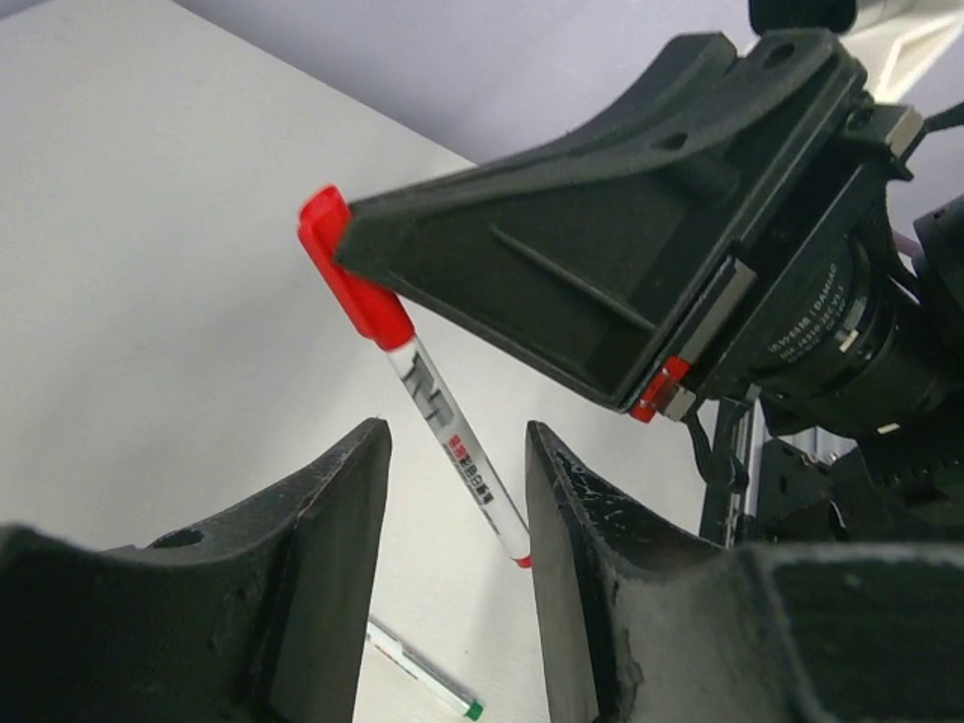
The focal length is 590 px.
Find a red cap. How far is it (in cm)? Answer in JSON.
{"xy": [377, 312], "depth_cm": 14.2}
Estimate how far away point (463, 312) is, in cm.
14.1
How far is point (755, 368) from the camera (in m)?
0.180
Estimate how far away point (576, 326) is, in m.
0.152
